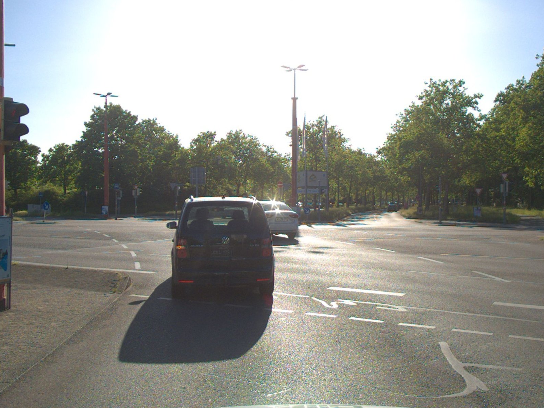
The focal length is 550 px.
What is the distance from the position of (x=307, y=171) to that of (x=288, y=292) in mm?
51889

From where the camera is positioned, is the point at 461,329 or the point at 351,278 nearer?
the point at 461,329

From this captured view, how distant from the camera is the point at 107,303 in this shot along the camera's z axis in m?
8.61

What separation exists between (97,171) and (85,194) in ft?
11.7

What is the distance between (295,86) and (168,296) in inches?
1556

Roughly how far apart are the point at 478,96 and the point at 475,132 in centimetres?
488

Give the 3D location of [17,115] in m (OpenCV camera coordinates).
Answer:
(-3.53, -1.17, 7.74)

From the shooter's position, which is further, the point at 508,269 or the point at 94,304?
the point at 508,269

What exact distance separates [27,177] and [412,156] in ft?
178

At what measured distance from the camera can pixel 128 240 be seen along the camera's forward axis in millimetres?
22187

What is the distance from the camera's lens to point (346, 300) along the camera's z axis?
28.8ft

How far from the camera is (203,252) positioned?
8254mm

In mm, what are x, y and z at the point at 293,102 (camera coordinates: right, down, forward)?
(1842, -8317, 46991)

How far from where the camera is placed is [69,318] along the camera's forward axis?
7391 mm

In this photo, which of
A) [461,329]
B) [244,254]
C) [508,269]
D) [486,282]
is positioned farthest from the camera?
[508,269]

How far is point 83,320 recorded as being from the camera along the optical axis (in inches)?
286

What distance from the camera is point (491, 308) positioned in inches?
317

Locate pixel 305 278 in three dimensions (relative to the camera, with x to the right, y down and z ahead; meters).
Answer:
(0.69, 1.46, 11.33)

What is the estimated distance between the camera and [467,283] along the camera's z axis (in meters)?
10.5

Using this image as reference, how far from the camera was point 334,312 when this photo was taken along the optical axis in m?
7.91

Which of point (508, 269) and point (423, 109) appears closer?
point (508, 269)

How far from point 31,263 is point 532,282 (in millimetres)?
11185

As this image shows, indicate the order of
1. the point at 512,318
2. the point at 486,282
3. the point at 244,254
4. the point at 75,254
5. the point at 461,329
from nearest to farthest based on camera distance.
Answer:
1. the point at 461,329
2. the point at 512,318
3. the point at 244,254
4. the point at 486,282
5. the point at 75,254
